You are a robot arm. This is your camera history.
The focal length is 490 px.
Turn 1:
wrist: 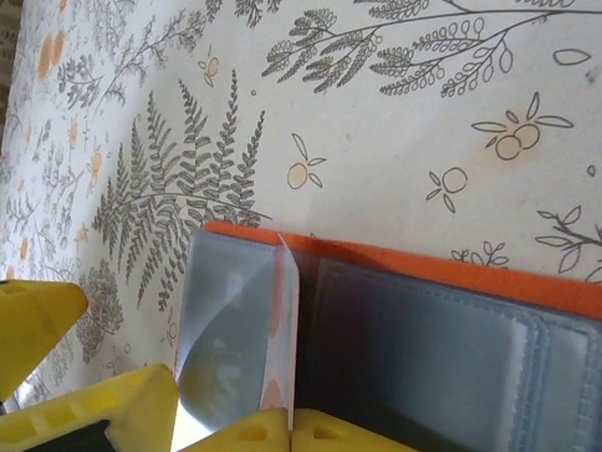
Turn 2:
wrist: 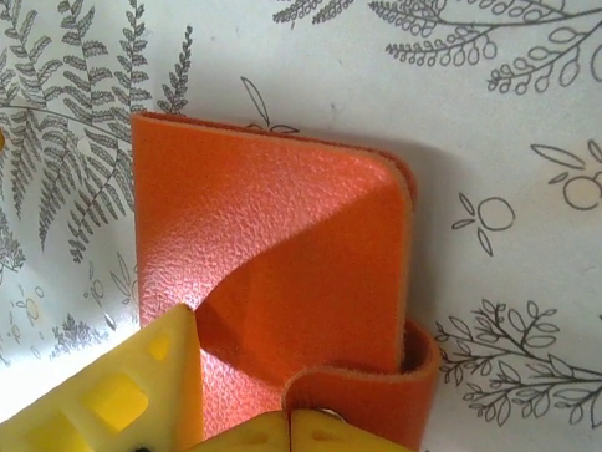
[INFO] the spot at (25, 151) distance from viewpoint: 16.8cm
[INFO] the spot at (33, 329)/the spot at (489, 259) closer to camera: The spot at (489, 259)
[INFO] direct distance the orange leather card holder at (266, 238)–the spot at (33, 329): 15.3cm
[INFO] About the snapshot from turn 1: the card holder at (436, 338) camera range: 9.4cm
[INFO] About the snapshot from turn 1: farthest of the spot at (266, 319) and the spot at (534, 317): The spot at (266, 319)
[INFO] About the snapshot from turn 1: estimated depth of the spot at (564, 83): 9.2cm
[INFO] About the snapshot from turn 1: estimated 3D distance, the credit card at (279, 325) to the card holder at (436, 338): 3.9cm
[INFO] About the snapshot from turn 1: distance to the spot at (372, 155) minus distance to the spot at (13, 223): -30.6cm
